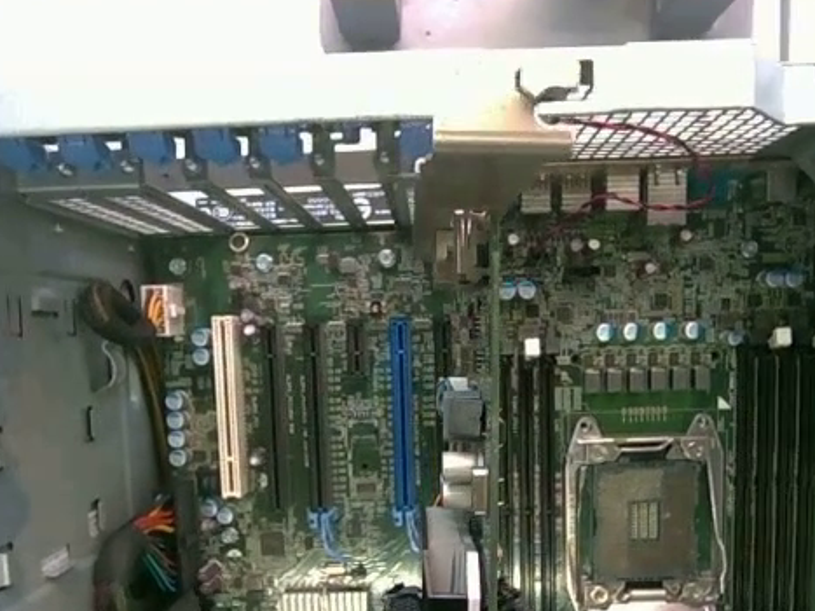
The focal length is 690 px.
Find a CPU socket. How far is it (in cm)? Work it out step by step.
Location: (644, 496)
Opposite edges: (565, 520), (720, 518)
Apparent size = sqrt((720 - 565)^2 + (520 - 518)^2) = 155 px
True size: about 7.4 cm
Distance = focal length * true size / apparent size = 690 * 7.4 / 155 = 32.9 cm
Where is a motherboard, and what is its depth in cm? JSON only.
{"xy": [653, 397], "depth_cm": 32.8}
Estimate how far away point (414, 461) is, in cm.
33.2
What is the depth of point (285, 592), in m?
0.340
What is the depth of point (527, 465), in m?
0.331
